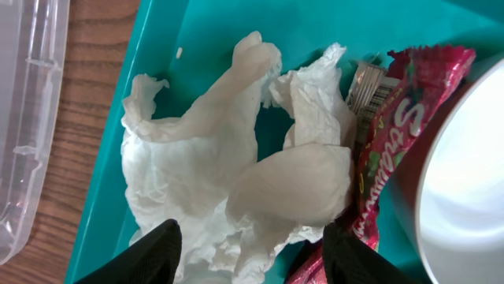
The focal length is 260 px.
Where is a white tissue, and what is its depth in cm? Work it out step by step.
Location: (247, 205)
Opposite edges: (123, 158), (350, 158)
Size in the image = 350 - 123 = 227 px
True size ~ 10.1 cm
Depth = focal length * true size / size in the image = 260 * 10.1 / 227 = 11.6 cm
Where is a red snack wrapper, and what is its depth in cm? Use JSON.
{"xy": [431, 68], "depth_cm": 7.3}
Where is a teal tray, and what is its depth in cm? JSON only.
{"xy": [201, 26], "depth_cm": 12.5}
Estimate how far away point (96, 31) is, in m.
0.13
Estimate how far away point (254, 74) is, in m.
0.11
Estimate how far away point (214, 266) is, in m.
0.13
